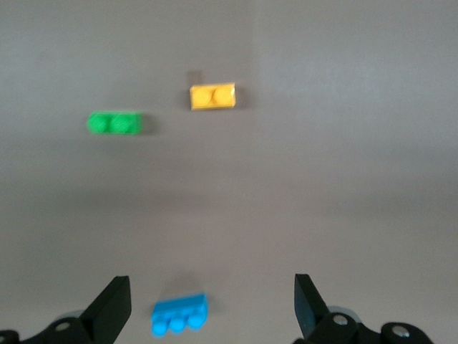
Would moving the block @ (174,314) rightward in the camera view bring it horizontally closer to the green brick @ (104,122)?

no

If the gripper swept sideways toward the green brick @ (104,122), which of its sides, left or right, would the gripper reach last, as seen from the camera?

left

